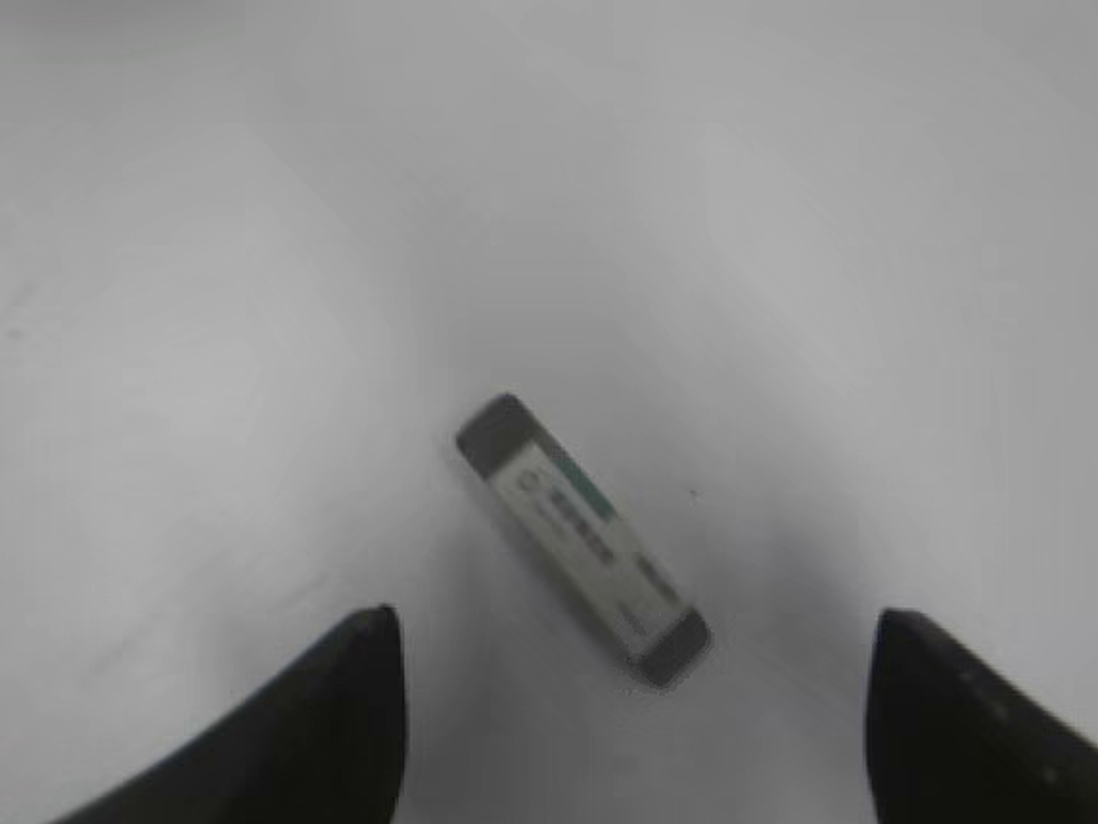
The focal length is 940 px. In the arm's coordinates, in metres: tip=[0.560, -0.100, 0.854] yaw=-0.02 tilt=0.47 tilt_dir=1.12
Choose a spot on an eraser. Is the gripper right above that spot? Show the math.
Eraser: pixel (585, 539)
Going straight down, the gripper lands at: (554, 620)
Gap right in the image ≈ 0.005 m
Gap up in the image ≈ 0.017 m
Image right, in the arm's axes = (cos(yaw), sin(yaw)) = (cos(-0.02), sin(-0.02)) = (1.000, -0.020)
Image up, in the arm's axes = (-sin(yaw), cos(yaw)) = (0.020, 1.000)
Move = gap right × image right + gap up × image up = 0.005 × (1.000, -0.020) + 0.017 × (0.020, 1.000) = (0.005, 0.017) m
Goal = tip + move = (0.560, -0.100) + (0.005, 0.017) = (0.565, -0.083) m
Distance to move = √(0.005² + 0.017²) = 0.018 m
Lined up (within 0.02 m)? 0.018 < 0.02, so yes
